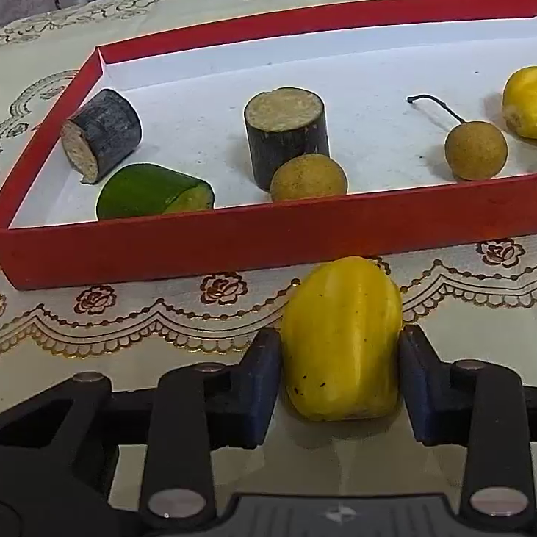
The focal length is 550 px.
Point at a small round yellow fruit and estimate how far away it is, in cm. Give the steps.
Position in the image: (476, 147)
Endpoints: (444, 150), (507, 150)
Apparent span = 507 - 444 = 63 px
Actual span ~ 2.7 cm
Depth = focal length * actual span / apparent span = 550 * 2.7 / 63 = 23.6 cm
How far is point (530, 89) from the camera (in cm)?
25.2
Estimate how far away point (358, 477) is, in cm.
14.0
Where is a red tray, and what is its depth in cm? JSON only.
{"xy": [447, 213], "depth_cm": 19.3}
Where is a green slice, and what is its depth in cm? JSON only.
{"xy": [137, 189], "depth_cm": 19.8}
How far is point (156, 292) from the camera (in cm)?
20.3
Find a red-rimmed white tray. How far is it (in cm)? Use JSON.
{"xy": [366, 53], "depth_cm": 34.3}
